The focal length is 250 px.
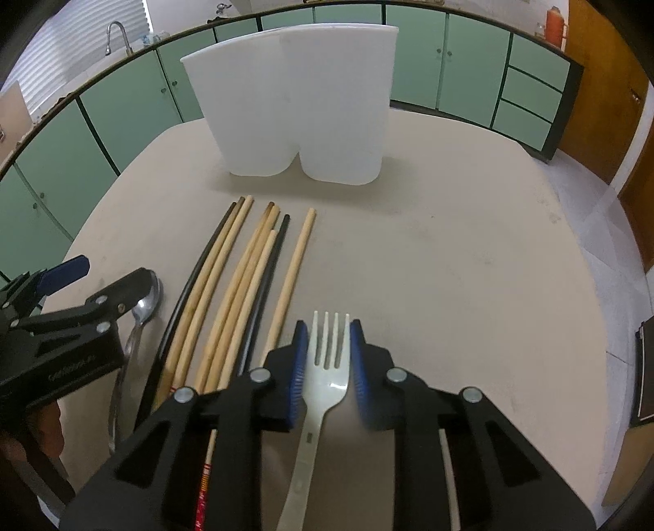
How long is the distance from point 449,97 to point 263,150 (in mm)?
1544

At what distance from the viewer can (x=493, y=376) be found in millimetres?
105

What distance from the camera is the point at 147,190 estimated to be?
22.1cm

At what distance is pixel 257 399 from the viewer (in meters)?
0.069

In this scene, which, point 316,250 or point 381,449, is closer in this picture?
point 381,449

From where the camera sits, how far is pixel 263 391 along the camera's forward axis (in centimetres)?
7.2

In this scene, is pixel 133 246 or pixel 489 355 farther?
pixel 133 246

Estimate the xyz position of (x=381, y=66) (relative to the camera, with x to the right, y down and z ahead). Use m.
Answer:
(0.030, -0.114, 0.105)

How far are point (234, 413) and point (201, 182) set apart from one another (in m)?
0.219

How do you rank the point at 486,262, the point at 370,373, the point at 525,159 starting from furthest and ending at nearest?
the point at 525,159, the point at 486,262, the point at 370,373

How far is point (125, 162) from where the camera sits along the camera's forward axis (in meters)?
0.922

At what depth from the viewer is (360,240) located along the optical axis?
0.522 ft

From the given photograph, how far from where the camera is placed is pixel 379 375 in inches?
3.28

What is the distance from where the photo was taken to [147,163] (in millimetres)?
260

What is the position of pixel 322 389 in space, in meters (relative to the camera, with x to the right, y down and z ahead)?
(-0.003, 0.059, 0.110)

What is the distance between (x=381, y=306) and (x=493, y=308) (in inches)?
2.81

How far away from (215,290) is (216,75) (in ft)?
0.479

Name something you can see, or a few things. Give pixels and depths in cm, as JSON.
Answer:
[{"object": "metal spoon", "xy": [141, 315], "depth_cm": 13.5}, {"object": "white plastic fork", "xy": [327, 360], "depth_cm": 12.0}, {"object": "white two-compartment holder", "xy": [299, 110], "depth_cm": 14.3}]
